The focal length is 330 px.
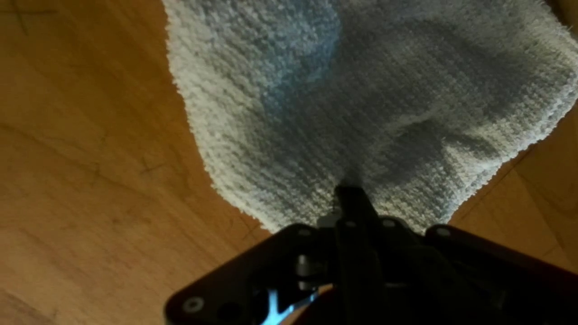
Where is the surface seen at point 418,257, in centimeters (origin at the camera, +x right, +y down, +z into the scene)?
(3.8, 2.8, 9.8)

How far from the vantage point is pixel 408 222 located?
0.561 ft

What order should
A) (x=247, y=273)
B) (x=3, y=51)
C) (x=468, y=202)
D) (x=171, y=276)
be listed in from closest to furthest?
1. (x=247, y=273)
2. (x=3, y=51)
3. (x=171, y=276)
4. (x=468, y=202)

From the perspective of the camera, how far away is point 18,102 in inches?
5.18

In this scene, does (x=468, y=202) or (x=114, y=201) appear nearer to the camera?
(x=114, y=201)

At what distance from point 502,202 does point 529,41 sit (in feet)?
0.320

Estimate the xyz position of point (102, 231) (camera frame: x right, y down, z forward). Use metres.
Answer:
(-0.085, 0.030, 0.149)

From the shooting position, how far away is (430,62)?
0.163 metres

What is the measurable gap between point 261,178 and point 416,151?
0.079 meters

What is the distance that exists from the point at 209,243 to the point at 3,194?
8.7cm

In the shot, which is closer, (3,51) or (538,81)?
(3,51)

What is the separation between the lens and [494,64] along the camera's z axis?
0.169 metres

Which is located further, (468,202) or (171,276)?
(468,202)

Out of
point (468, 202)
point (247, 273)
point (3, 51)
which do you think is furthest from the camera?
point (468, 202)

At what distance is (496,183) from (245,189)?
0.157 metres

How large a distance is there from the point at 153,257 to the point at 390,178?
12.2 centimetres

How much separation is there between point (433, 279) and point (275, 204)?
8.5 cm

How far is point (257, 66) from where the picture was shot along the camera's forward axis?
0.474ft

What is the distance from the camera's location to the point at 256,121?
15.0 centimetres

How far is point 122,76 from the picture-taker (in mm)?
140

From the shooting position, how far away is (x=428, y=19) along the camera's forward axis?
0.162m

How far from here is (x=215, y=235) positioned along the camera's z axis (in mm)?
164

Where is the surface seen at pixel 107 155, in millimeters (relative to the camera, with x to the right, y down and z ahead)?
(-79, -4, 144)
